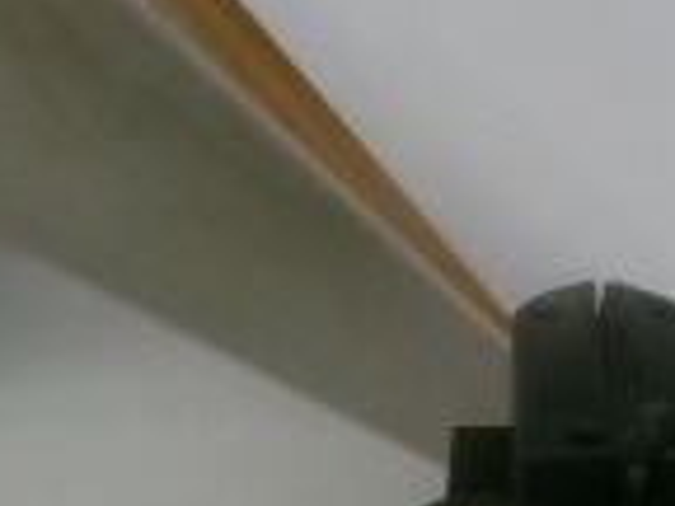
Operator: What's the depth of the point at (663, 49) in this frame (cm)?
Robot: 26.1 centimetres
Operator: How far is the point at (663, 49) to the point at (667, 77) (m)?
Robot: 0.011 metres
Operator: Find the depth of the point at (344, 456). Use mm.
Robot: 202 millimetres
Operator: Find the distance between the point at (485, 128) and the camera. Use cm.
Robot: 25.3 centimetres
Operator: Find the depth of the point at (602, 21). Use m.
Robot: 0.272 metres
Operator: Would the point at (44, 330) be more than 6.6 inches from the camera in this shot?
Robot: yes
